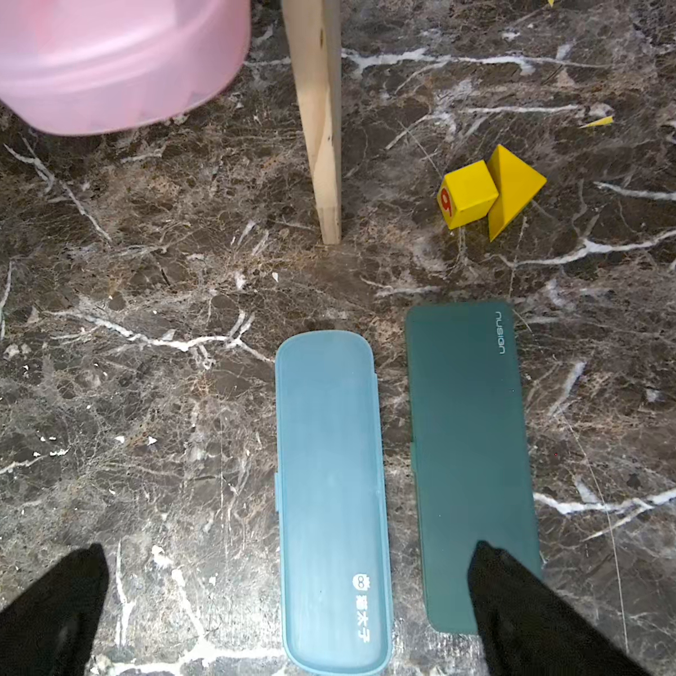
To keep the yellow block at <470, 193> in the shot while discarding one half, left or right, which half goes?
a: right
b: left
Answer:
b
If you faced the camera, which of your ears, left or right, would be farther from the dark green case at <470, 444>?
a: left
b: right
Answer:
b
